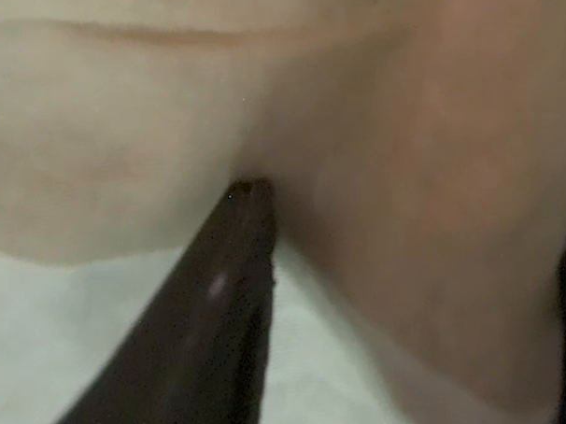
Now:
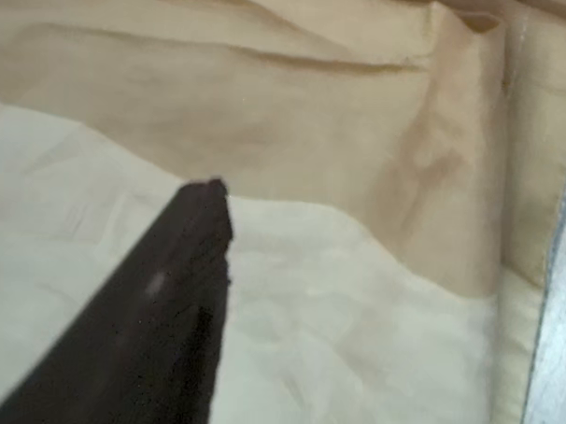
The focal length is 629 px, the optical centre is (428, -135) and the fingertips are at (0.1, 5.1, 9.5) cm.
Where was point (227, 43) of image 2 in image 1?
[48, 18]
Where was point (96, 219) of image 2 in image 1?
out of view
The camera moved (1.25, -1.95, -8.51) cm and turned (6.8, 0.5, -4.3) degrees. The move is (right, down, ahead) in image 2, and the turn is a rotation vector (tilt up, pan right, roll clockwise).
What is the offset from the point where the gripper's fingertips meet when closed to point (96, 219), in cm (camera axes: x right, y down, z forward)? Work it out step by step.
Same point in image 1: out of view, so can't triangulate
Depth ≈ 19.2 cm
Right of the camera ≈ -10.1 cm
Down from the camera ≈ 10.1 cm
From the fingertips = (right, down, depth) − fingertips = (-10.1, 10.1, 19.2) − (0.1, 5.1, 9.5) = (-10.2, 5.0, 9.7) cm
If I closed now, would that point be between the fingertips? no
